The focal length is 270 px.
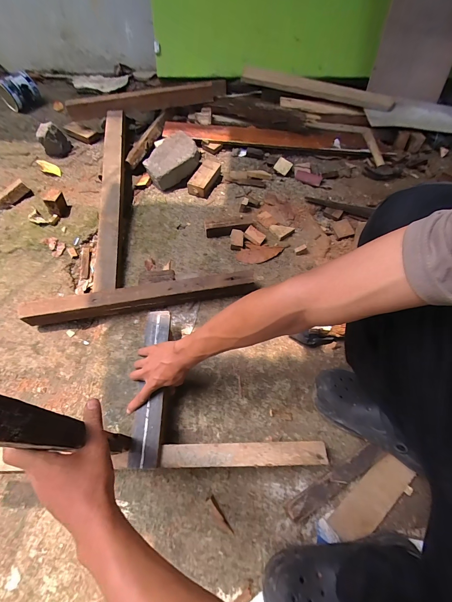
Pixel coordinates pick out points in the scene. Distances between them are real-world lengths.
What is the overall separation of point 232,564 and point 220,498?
0.316 feet

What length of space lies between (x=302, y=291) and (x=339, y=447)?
0.424 metres

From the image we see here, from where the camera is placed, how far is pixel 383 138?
1103 millimetres

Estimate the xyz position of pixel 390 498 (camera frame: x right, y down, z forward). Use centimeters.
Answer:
(32.0, 38.6, 52.5)

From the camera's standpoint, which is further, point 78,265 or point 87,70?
point 87,70

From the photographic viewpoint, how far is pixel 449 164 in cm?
111.3

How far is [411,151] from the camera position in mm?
1120

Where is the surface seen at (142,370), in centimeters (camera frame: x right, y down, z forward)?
(-16.3, 13.5, 52.5)

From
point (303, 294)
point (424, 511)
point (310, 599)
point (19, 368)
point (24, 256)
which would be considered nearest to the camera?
point (303, 294)

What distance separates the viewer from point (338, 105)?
44.66 inches

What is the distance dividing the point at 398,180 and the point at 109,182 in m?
1.047

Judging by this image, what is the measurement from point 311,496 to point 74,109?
1.378 metres

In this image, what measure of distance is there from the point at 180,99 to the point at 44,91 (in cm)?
68.7

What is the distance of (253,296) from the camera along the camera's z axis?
36.5 centimetres

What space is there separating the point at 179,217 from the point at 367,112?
3.251 feet

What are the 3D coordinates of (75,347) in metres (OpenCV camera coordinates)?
(-0.372, 0.116, 0.666)

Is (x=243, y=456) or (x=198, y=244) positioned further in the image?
(x=198, y=244)

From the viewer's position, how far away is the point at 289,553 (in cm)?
43.1

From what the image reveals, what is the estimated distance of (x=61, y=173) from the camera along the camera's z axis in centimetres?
97.9

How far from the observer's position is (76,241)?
84.8cm

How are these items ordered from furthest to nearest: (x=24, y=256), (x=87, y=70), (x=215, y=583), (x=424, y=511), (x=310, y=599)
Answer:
(x=87, y=70)
(x=24, y=256)
(x=424, y=511)
(x=215, y=583)
(x=310, y=599)

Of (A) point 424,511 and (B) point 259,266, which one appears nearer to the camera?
(A) point 424,511

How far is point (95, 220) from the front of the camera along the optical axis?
0.888m
